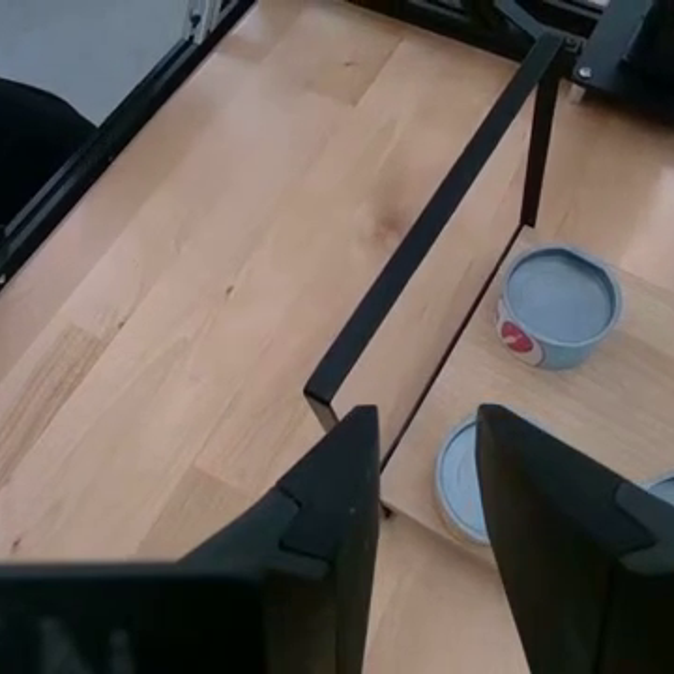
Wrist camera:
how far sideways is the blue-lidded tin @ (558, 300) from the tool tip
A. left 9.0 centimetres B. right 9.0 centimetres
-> B
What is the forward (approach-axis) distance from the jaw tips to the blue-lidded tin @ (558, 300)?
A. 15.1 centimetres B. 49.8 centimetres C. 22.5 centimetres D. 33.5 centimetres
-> C
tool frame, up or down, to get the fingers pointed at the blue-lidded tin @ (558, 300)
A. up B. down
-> B
